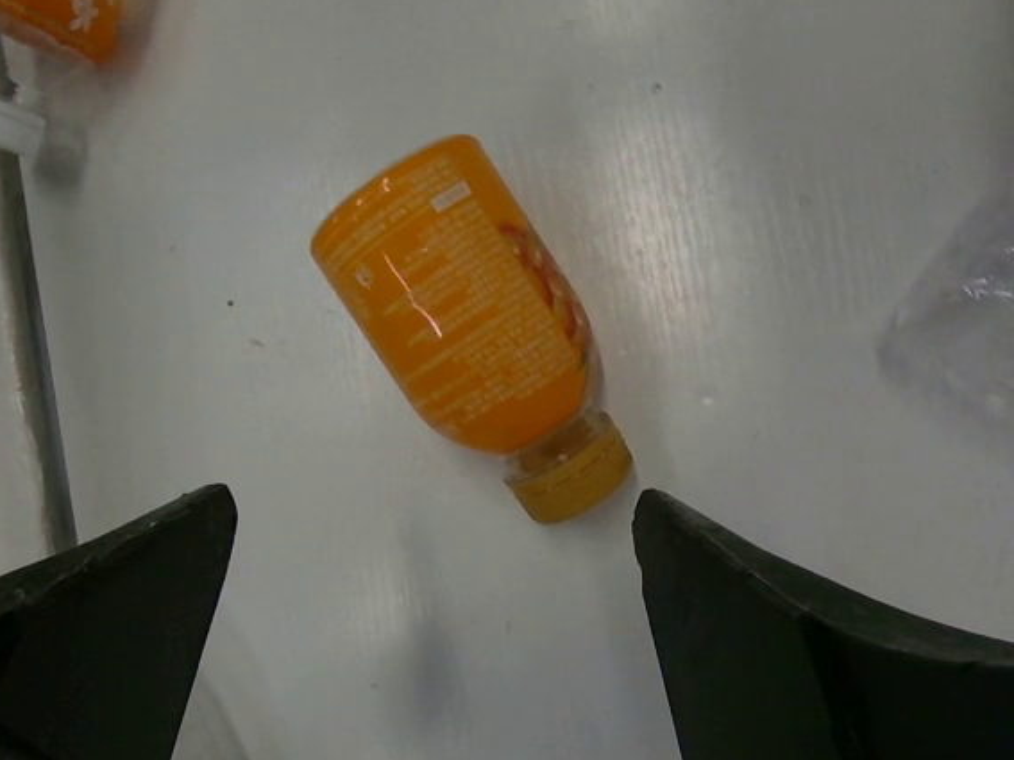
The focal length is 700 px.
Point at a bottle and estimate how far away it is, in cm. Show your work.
Pixel: (431, 254)
Edge pixels: (379, 174), (592, 507)
Apparent span = √((592 - 379)² + (507 - 174)²) = 395 px
Actual span ≈ 11.6 cm
Depth = focal length × actual span / apparent span = 700 × 11.6 / 395 = 20.6 cm
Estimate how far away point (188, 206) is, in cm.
29.6
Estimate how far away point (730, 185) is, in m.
0.235
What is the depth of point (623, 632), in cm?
24.8
